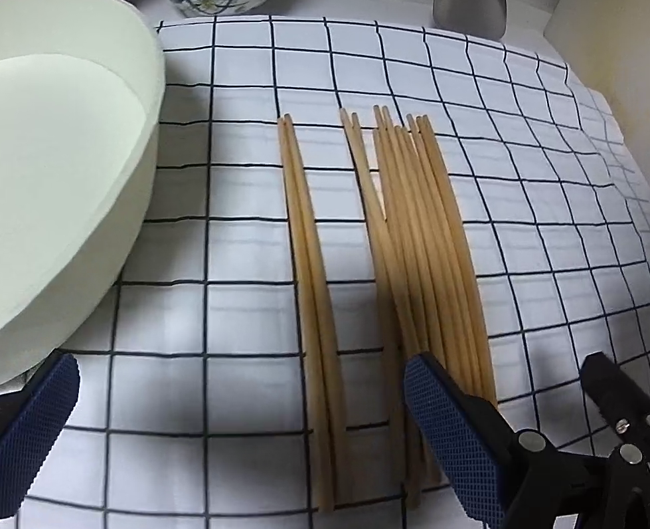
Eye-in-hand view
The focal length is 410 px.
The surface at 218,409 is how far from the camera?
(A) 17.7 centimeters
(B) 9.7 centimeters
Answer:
A
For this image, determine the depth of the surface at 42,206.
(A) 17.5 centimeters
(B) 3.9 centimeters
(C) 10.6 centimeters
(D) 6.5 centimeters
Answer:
A
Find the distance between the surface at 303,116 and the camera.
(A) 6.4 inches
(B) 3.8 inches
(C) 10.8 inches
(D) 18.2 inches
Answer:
C
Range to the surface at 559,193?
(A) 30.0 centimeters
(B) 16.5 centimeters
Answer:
A
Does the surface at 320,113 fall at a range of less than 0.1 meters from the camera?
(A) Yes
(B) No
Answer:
B
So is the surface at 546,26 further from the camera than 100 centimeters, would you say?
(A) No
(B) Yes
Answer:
A
